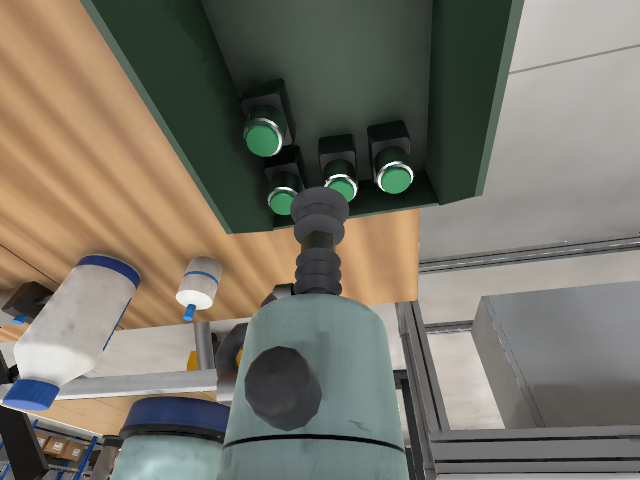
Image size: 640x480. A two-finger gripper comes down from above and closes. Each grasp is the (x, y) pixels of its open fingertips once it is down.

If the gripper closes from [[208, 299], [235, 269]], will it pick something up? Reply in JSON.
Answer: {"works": false, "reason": "finger_hits_object"}

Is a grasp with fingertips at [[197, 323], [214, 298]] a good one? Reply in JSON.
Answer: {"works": false, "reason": "finger_hits_object"}

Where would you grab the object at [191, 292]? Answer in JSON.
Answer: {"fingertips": [[157, 284], [233, 301]]}

